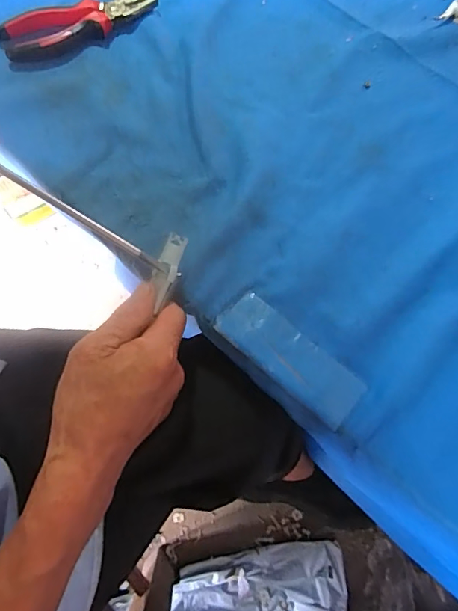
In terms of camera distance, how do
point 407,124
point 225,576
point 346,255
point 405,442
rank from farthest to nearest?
point 225,576 > point 407,124 > point 346,255 > point 405,442

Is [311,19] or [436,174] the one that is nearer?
[436,174]

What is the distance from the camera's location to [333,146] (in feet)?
1.311

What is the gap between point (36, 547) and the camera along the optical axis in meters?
0.265

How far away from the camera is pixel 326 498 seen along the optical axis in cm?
72.7

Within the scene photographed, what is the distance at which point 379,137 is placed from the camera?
407 mm

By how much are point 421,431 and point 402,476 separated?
3.3cm

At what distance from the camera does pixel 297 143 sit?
0.400m

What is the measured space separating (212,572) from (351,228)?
0.722 meters

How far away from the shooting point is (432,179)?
15.60 inches

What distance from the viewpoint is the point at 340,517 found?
746mm

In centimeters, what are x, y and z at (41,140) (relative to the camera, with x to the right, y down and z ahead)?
(-17.1, -15.0, 38.0)

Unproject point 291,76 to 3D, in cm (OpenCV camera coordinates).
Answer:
(6.3, -23.1, 42.4)

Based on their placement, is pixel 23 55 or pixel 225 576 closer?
pixel 23 55

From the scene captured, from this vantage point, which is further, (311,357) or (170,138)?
(170,138)

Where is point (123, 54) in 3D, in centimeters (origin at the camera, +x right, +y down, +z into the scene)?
(-10.7, -25.4, 41.5)

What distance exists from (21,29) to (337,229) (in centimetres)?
37.0

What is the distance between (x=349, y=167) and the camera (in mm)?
395

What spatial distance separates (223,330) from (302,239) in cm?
10.3

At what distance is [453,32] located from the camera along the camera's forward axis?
45.1cm

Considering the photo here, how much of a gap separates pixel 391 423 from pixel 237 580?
25.65 inches

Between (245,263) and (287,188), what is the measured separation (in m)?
0.081

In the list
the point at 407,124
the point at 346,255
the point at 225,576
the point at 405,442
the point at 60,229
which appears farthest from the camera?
the point at 60,229
